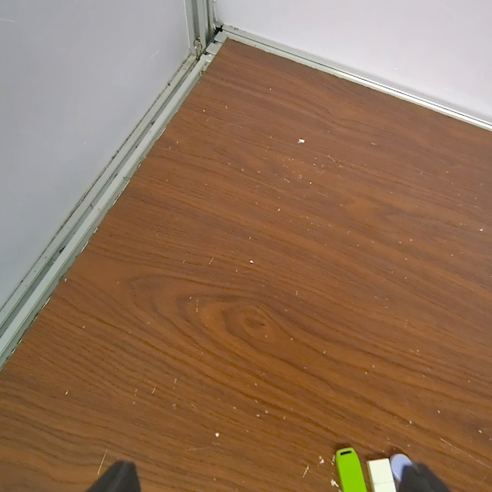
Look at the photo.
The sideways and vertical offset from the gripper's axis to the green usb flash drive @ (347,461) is 6.3 cm right and 16.3 cm down.
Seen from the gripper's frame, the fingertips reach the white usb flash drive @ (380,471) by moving 9.0 cm right, 17.0 cm down and 11.2 cm forward.
